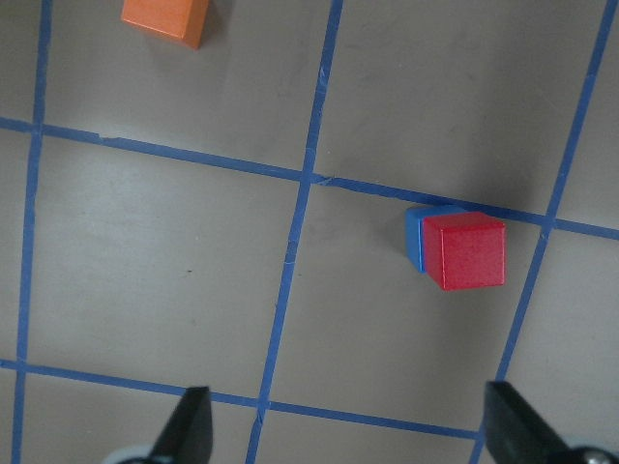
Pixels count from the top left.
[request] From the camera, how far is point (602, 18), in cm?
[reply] 39.6 cm
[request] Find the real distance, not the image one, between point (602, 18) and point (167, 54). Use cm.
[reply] 38.5 cm
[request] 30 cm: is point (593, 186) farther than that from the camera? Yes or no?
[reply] Yes
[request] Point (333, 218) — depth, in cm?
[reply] 42.9 cm
